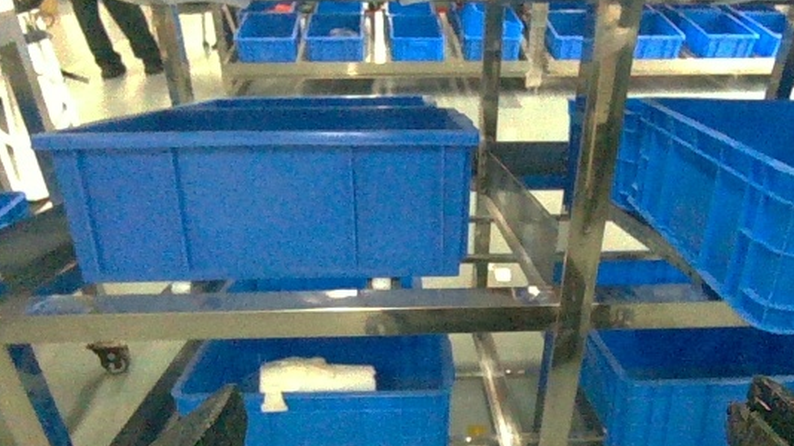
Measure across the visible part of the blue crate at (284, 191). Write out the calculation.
True size ≈ 44.0 cm
Endpoints: (64, 196), (467, 188)
Size in pixels = √((467 − 64)² + (196 − 188)²) = 403 px
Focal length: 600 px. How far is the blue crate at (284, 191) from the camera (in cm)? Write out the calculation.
Distance = focal length × true size / size in pixels = 600 × 44.0 / 403 = 65.5 cm
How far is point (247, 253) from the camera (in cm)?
68.6
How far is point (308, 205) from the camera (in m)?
0.67
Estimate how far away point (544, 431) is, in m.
0.78
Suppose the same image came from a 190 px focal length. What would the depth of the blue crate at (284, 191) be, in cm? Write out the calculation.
Distance = focal length × true size / size in pixels = 190 × 44.0 / 403 = 20.7 cm
